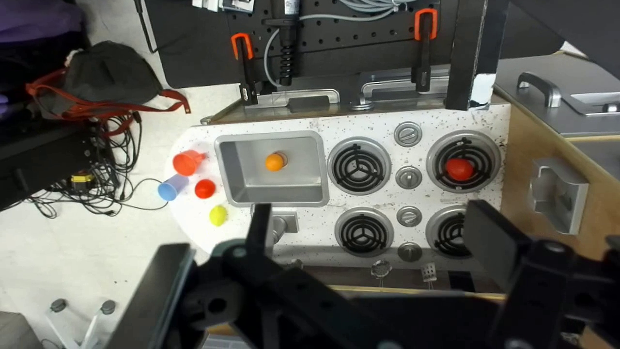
The distance between the lens and pixel x=324, y=134 is seventy-six centimetres.
From pixel x=216, y=223 to the toy @ x=459, y=169 it is sixty centimetres.
The scene depth at pixel x=143, y=100 is one hundred fifty centimetres.
The z-distance from the camera to pixel x=137, y=198 is one hundred eighty centimetres.
The camera is separated from the toy @ x=459, y=169 by sixty-nine centimetres.
Looking at pixel x=18, y=268 and pixel x=416, y=110, what sits nearer the lens is pixel x=416, y=110.
When pixel x=216, y=223 and pixel x=78, y=246 are compared by camera distance, the farther is pixel x=78, y=246.
